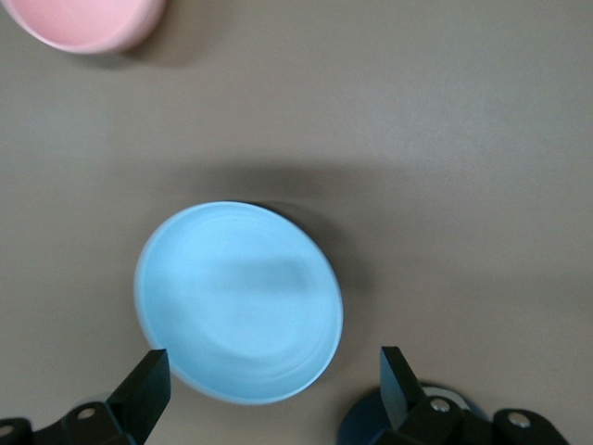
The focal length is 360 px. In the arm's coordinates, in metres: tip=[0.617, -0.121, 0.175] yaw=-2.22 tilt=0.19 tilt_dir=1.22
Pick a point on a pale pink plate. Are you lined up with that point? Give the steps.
Pale pink plate: at (83, 27)
Going straight down, the gripper lands at: (317, 260)
Offset right in the picture ≈ -0.209 m
Offset up in the picture ≈ 0.206 m
Picture right, in the arm's axes = (cos(yaw), sin(yaw)) = (cos(-2.22), sin(-2.22)) = (-0.605, -0.797)
Picture up, in the arm's axes = (-sin(yaw), cos(yaw)) = (0.797, -0.605)
Move = offset right · picture right + offset up · picture up = -0.209 · (-0.605, -0.797) + 0.206 · (0.797, -0.605) = (0.291, 0.042) m
New position = tip + move = (0.617, -0.121) + (0.291, 0.042) = (0.908, -0.079) m
Length of the move = √(0.291² + 0.042²) = 0.294 m
Lined up (within 0.02 m)? 0.294 ≥ 0.02, so no
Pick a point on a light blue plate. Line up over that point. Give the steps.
Light blue plate: at (237, 291)
Going straight down, the gripper lands at: (317, 260)
Offset right in the picture ≈ -0.080 m
Offset up in the picture ≈ -0.038 m
Picture right, in the arm's axes = (cos(yaw), sin(yaw)) = (cos(-2.22), sin(-2.22)) = (-0.605, -0.797)
Picture up, in the arm's axes = (-sin(yaw), cos(yaw)) = (0.797, -0.605)
Move = offset right · picture right + offset up · picture up = -0.080 · (-0.605, -0.797) + (-0.038) · (0.797, -0.605) = (0.018, 0.087) m
New position = tip + move = (0.617, -0.121) + (0.018, 0.087) = (0.635, -0.034) m
Length of the move = √(0.018² + 0.087²) = 0.089 m
Lined up to begin with (within 0.02 m)? 0.089 ≥ 0.02, so no
